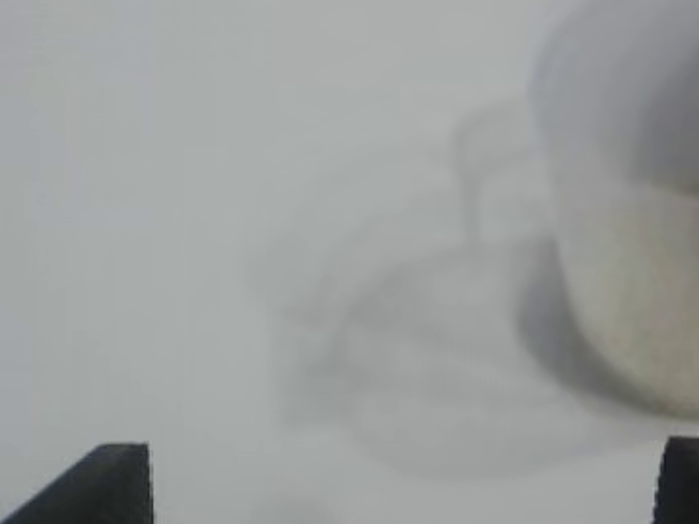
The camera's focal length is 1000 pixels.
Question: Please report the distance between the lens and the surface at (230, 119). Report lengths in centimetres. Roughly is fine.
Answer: 33 cm

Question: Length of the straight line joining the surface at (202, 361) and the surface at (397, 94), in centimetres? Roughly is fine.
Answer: 11 cm

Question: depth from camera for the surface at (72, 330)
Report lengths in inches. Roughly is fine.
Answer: 11 in

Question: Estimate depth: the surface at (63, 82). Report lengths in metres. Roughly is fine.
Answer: 0.37 m

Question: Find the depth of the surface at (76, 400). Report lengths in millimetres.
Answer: 264 mm

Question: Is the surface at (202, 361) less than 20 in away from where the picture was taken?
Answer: Yep

